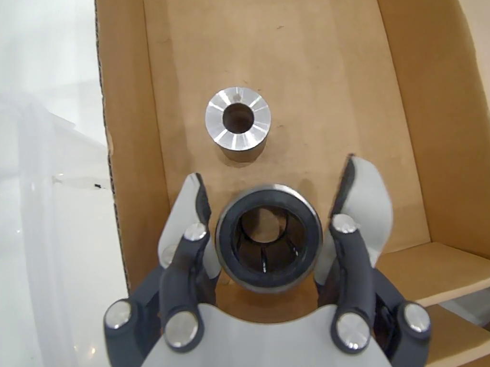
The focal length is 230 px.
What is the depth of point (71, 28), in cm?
17.9
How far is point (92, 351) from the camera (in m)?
0.162
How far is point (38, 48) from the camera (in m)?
0.176
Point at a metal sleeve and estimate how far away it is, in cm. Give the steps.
Location: (238, 122)
Opposite edges: (205, 112), (268, 133)
Size in the image = √((268 − 205)² + (133 − 112)²) = 66 px
Actual size ≈ 3.7 cm
Depth = focal length × actual size / size in the image = 230 × 3.7 / 66 = 12.9 cm
